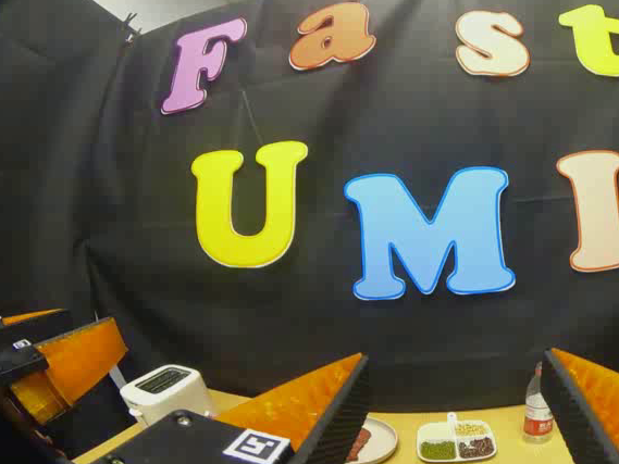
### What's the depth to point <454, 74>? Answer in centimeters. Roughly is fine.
Roughly 66 cm.

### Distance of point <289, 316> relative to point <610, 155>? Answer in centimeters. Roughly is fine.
Roughly 85 cm.

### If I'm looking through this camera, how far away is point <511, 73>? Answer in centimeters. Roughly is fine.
Roughly 62 cm.

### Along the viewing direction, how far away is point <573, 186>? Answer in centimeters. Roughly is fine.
Roughly 57 cm.

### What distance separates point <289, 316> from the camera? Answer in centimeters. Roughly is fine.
Roughly 81 cm.

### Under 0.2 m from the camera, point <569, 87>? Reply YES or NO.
NO.

